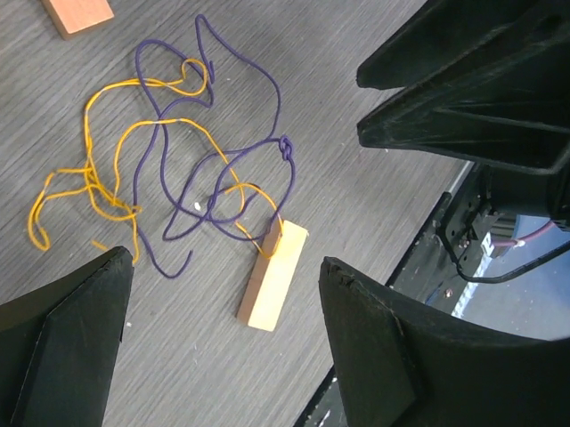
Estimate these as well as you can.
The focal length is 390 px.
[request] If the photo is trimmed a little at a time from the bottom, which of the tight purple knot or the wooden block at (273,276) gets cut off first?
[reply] the wooden block
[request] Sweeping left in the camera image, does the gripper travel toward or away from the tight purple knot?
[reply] away from
